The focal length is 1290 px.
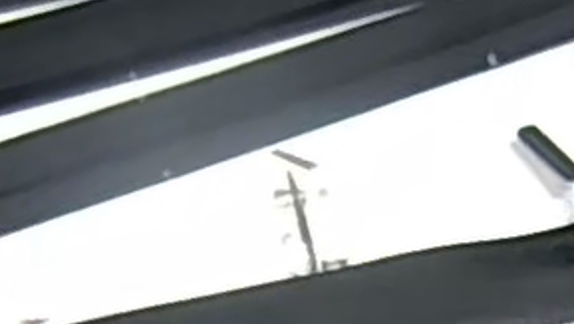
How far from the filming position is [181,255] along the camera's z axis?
401 millimetres

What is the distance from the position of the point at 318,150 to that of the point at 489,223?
0.059 m

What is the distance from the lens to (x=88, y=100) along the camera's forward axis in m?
0.422

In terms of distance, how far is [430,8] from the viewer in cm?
43.7

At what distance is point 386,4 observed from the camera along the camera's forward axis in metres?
0.436

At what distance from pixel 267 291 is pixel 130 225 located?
0.048 m

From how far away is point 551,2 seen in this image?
1.433 ft

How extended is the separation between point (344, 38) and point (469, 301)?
0.098 m

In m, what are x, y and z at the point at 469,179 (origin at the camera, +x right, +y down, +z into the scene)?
(0.059, 0.006, 0.416)

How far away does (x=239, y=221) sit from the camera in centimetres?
40.6

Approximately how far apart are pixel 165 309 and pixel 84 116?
71 millimetres

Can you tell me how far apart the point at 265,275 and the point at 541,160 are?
97mm

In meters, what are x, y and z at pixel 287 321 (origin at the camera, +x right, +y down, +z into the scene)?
(0.000, 0.048, 0.393)

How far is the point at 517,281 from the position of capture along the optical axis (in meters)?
0.397

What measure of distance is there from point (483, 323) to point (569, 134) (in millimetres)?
71

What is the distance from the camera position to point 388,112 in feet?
1.390

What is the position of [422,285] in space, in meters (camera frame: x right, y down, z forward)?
(0.041, 0.038, 0.396)

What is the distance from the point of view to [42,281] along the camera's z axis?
39.7 cm
